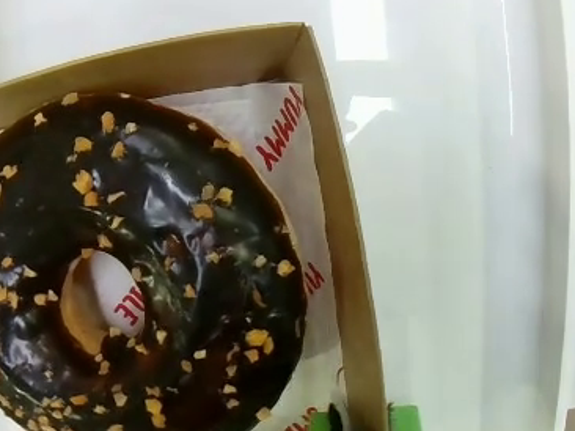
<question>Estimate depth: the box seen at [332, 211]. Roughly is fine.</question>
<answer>13 cm.</answer>
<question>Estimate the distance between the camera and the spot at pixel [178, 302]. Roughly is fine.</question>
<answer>12 cm.</answer>
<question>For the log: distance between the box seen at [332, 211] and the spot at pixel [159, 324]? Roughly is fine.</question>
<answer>5 cm.</answer>
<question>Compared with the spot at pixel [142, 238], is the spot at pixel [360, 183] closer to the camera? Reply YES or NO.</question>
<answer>NO.</answer>
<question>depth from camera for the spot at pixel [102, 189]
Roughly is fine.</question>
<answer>12 cm.</answer>
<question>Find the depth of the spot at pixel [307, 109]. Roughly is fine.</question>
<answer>13 cm.</answer>
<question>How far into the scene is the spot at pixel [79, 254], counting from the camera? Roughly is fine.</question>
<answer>13 cm.</answer>
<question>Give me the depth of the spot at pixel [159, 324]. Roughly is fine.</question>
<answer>12 cm.</answer>
